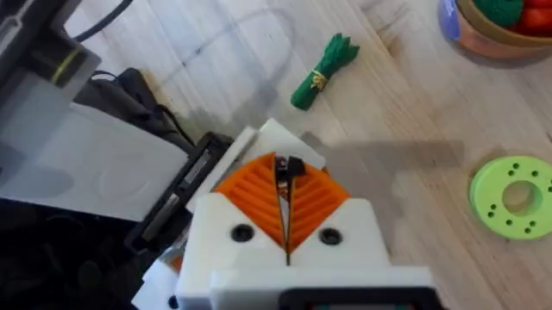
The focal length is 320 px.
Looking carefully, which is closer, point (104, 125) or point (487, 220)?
point (104, 125)

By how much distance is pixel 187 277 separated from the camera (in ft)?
0.372

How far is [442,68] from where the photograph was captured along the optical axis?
362 millimetres

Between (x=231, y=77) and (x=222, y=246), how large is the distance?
1.041ft

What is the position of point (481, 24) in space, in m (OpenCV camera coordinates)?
(0.175, -0.109, 0.273)

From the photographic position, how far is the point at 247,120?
41.0 centimetres

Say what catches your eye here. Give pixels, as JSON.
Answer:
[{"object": "small screw", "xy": [285, 166]}]

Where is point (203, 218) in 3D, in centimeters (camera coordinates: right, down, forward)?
(-3.5, 3.1, 14.5)

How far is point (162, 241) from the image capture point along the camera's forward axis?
0.739 feet

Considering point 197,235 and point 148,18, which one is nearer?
point 197,235

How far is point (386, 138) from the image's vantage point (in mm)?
376

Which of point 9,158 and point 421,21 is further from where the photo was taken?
point 421,21

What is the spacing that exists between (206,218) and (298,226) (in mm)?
43

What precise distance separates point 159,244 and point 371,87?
0.941 ft

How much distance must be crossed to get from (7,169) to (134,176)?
62mm

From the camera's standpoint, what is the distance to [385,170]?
0.377 meters

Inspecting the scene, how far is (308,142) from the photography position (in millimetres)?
395

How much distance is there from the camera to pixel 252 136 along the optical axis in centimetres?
21.6
